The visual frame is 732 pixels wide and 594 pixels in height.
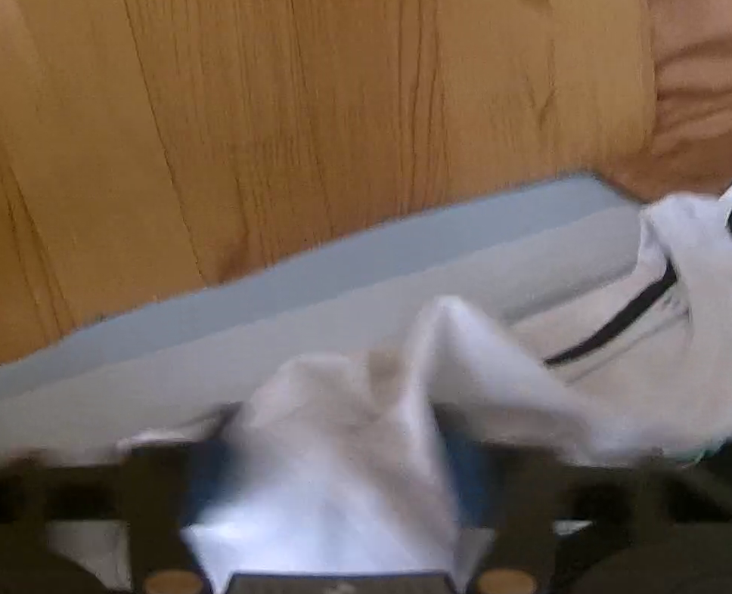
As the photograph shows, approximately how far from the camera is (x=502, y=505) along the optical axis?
79mm

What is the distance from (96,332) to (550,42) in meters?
0.36

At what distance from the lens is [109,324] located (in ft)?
1.05

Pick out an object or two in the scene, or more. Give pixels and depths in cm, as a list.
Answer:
- grey bed sheet [251, 309]: 32.1 cm
- wooden board [174, 32]: 26.3 cm

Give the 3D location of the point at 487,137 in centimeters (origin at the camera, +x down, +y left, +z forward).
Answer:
(-11.2, -8.6, 38.2)

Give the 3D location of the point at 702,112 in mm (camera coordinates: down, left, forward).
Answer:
(-167, -315, 437)

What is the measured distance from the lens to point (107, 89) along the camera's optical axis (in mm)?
265

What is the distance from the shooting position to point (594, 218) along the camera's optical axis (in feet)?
1.19

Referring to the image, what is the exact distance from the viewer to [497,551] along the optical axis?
0.07 meters

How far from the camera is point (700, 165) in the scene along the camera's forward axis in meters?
0.40

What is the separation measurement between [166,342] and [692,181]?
390mm

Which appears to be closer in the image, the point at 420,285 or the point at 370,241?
the point at 420,285

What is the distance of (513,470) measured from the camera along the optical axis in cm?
9.1

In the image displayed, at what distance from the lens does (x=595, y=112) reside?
0.40 meters

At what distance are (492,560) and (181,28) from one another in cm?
28.8

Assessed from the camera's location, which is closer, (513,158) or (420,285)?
(420,285)

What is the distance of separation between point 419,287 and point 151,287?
0.17 metres

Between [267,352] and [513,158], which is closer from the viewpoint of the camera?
[267,352]
